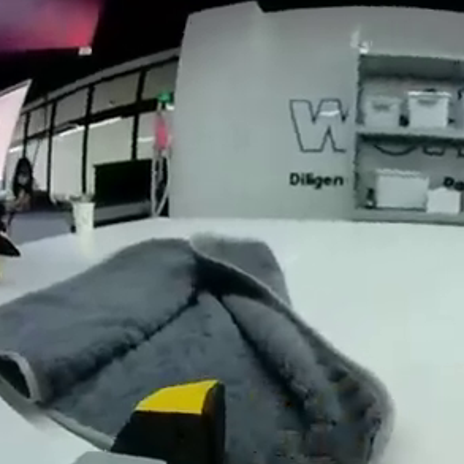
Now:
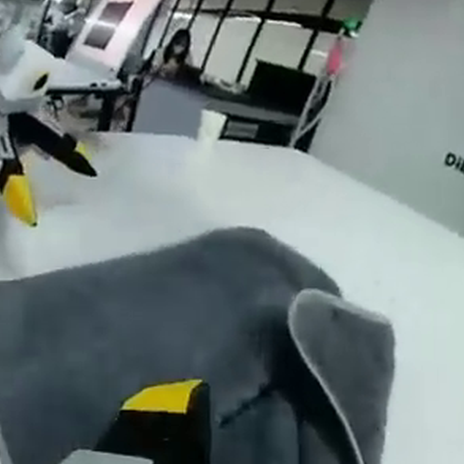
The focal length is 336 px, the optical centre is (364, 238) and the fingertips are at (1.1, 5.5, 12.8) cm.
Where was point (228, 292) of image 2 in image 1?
[148, 264]
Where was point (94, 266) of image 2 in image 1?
[44, 289]
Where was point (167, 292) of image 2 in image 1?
[106, 279]
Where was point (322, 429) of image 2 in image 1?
[248, 296]
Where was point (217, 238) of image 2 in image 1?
[129, 250]
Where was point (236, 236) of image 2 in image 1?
[140, 245]
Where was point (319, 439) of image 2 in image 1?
[249, 301]
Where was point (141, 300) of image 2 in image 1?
[90, 287]
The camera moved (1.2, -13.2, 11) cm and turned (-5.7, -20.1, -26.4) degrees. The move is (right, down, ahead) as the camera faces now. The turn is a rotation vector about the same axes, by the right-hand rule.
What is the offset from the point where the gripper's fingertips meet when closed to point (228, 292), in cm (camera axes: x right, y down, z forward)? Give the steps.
Same point in image 1: (148, 264)
Lens distortion: too large to triangulate
Depth ≈ 26.6 cm
Right of the camera ≈ -11.5 cm
Down from the camera ≈ 4.5 cm
From the fingertips = (right, down, depth) - fingertips = (-11.5, 4.5, 26.6) - (1.1, 5.5, 12.8) = (-12.6, -1.0, 13.8) cm
Between the fingers? no
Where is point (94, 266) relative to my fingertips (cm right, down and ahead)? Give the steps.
Same point in image 1: (44, 289)
Lens distortion: too large to triangulate
Depth ≈ 21.7 cm
Right of the camera ≈ -23.1 cm
Down from the camera ≈ 2.4 cm
From the fingertips = (right, down, depth) - fingertips = (-23.1, 2.4, 21.7) - (1.1, 5.5, 12.8) = (-24.2, -3.1, 8.9) cm
Between the fingers? no
